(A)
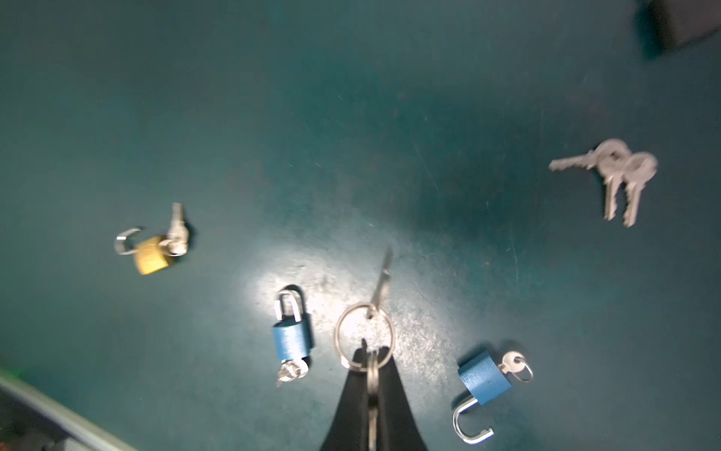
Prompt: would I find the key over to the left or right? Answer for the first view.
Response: right

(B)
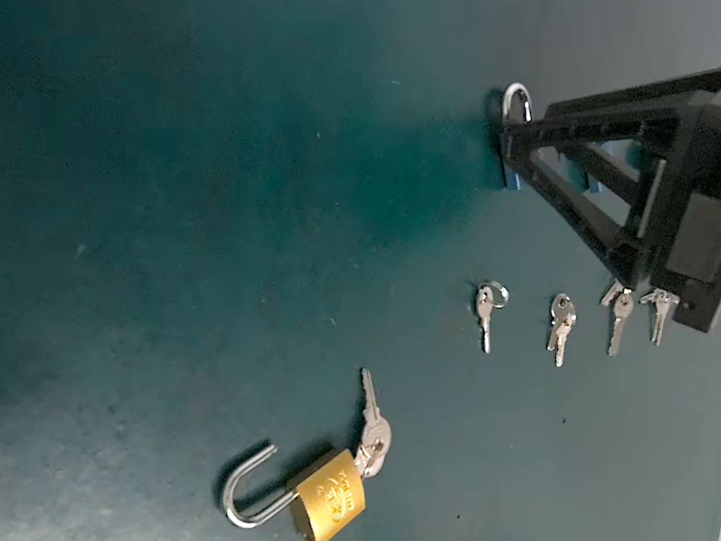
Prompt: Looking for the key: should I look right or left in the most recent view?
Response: right

